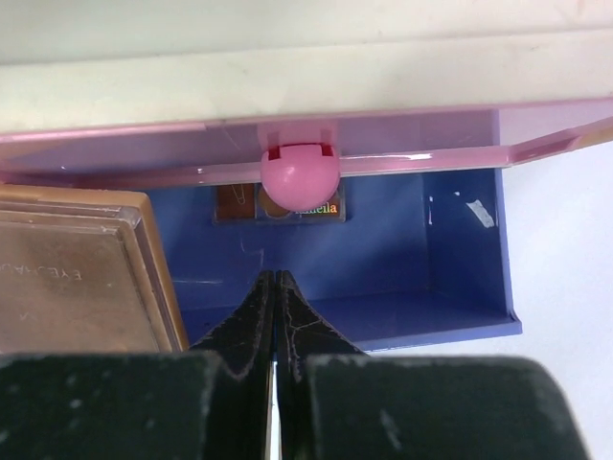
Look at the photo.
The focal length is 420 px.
Query: Can you tell how much farther the camera is from the surface at [374, 213] than from the surface at [216, 342], in cm? Roughly is fine. Format: JSON
Result: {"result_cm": 16}
Query: Say how far the surface at [179, 222] is from the surface at [76, 289]. Answer in cm. Roughly is fine. Format: JSON
Result: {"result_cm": 12}
Query: Is the surface at [76, 289] less than 8 cm from the camera? Format: JSON
Result: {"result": false}
Query: I'd like to know the distance between the surface at [336, 381] and the surface at [374, 213]. Answer in cm. Roughly is fine. Format: JSON
Result: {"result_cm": 21}
Query: Ranking the surface at [225, 45] and the surface at [179, 222] by distance from the camera, which comes out farther? Format: JSON
Result: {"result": "surface at [179, 222]"}
Query: Range to the surface at [96, 371], in cm? Roughly is fine. Format: JSON
Result: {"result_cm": 3}
